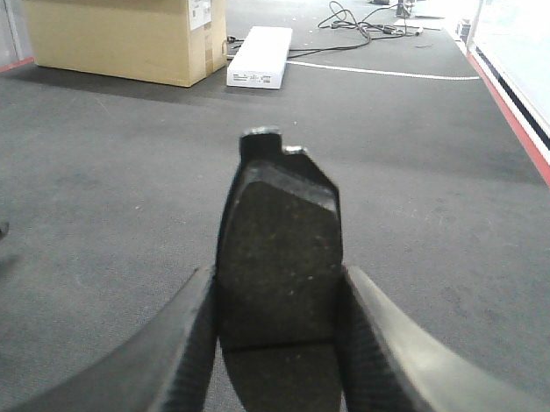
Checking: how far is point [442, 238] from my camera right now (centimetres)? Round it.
Around 58 centimetres.
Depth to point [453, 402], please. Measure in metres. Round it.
About 0.06 metres.
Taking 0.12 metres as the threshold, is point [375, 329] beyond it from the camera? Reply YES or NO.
NO
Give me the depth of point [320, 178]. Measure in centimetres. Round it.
Roughly 12 centimetres from the viewpoint.
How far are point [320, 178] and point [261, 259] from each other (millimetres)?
Best guess: 26 millimetres.
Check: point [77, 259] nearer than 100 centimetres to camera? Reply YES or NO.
YES
